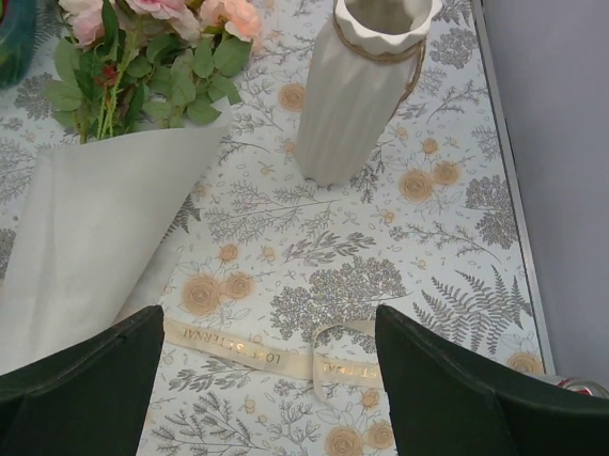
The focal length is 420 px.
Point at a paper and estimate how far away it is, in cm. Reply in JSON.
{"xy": [106, 198], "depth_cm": 39.3}
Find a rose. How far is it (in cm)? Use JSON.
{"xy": [343, 447], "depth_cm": 43.7}
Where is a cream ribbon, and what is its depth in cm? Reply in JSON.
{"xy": [310, 367], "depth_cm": 45.1}
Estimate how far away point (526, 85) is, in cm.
50.6
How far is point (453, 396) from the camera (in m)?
0.084
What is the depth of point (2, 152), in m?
0.491
